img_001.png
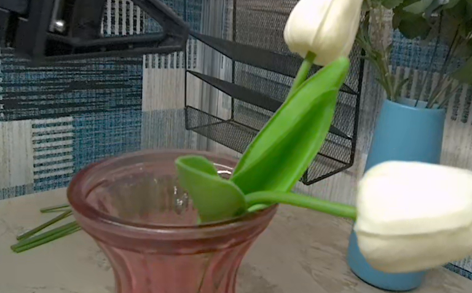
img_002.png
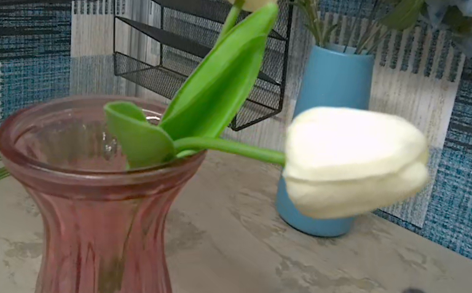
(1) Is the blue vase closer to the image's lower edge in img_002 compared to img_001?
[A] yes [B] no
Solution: B
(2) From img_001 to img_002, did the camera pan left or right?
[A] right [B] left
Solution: A
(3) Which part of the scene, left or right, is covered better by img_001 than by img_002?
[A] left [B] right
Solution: A
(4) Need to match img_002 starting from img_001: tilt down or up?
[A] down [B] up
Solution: A
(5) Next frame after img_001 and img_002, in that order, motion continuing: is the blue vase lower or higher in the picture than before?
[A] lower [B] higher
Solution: B
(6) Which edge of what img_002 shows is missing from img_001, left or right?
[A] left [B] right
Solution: B
